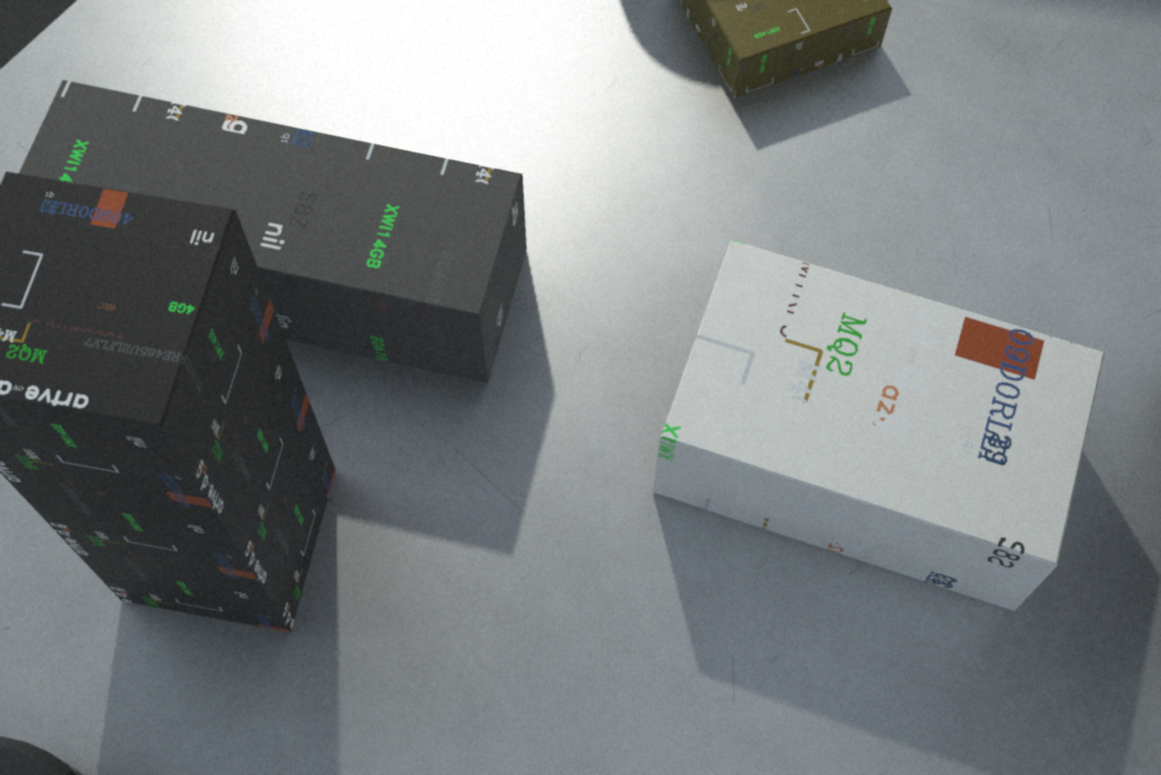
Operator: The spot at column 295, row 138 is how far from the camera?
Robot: 0.620 meters.
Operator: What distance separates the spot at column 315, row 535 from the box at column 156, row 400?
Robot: 0.206 meters.
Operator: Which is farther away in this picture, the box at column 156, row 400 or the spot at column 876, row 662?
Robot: The spot at column 876, row 662.
